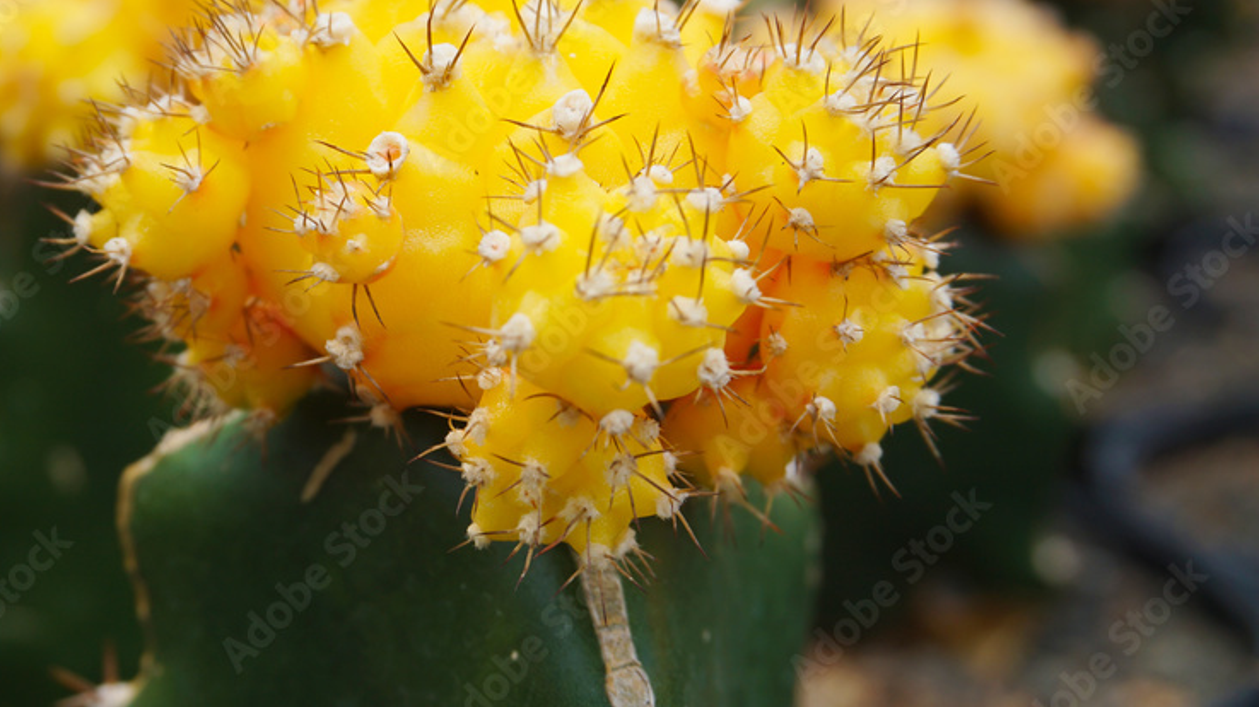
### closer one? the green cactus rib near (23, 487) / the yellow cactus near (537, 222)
the yellow cactus

